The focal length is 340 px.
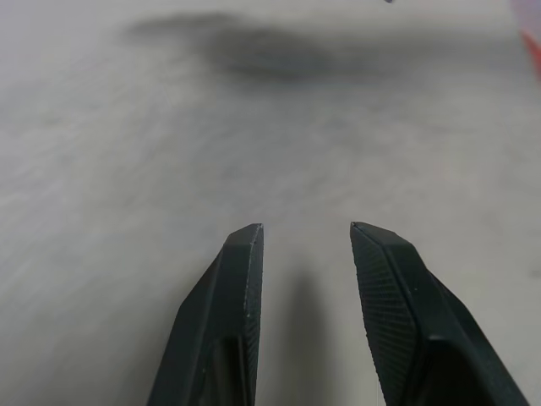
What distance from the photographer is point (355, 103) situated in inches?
8.09

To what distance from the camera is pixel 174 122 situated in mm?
184

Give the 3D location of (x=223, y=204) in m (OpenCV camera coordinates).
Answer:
(-0.020, 0.000, 0.148)

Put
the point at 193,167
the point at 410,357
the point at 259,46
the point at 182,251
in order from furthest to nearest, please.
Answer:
1. the point at 259,46
2. the point at 193,167
3. the point at 182,251
4. the point at 410,357

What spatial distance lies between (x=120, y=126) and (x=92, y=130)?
14mm

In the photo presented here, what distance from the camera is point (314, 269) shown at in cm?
12.8

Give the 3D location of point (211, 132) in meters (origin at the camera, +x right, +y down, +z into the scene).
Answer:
(-0.031, -0.039, 0.180)

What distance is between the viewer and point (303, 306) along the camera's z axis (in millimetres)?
118

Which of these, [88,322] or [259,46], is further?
[259,46]

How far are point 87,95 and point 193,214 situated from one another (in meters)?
0.12

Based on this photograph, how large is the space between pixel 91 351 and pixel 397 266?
9.6cm

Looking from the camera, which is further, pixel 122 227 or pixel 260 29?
pixel 260 29

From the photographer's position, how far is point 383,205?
0.15m

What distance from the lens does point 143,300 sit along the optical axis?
11.6 cm

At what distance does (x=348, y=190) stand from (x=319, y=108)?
2.60 inches

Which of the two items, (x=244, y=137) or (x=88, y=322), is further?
(x=244, y=137)

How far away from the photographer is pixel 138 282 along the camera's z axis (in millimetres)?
120

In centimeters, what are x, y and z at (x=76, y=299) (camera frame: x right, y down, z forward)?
(-6.7, 3.3, 11.4)

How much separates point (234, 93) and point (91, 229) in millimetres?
117

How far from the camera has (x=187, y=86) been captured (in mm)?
207

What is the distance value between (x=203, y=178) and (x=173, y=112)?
0.185ft

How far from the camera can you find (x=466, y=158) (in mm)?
179

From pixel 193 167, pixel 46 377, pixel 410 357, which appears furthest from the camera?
pixel 193 167
